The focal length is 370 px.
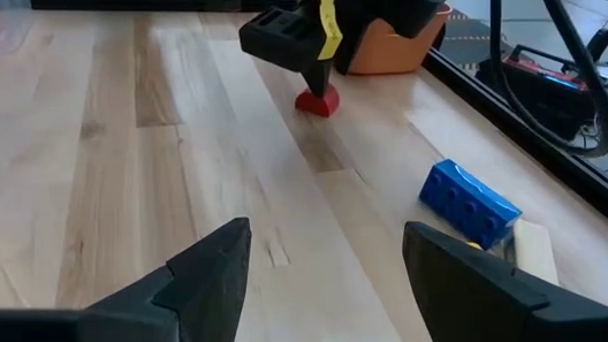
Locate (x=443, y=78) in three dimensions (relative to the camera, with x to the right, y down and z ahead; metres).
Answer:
(0.173, -0.114, 0.468)

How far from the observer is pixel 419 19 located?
26.7cm

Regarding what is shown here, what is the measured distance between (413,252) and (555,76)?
6.865 ft

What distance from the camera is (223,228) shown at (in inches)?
3.86

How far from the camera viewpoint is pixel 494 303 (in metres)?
0.066

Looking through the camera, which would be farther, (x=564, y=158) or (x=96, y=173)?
(x=564, y=158)

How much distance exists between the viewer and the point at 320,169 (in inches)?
12.14

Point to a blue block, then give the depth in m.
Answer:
(469, 202), 0.263 m

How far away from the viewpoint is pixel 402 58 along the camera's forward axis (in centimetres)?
44.9

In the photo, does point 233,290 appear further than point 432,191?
No

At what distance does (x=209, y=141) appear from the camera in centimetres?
31.7

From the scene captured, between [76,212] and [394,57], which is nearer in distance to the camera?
[76,212]

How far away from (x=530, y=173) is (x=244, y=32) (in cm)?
28.2

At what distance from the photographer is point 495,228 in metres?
0.253

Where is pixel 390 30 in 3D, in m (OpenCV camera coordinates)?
(0.095, -0.154, 0.413)

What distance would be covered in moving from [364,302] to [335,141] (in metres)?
0.161

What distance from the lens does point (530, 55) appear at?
189.8cm

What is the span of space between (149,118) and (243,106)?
0.088m
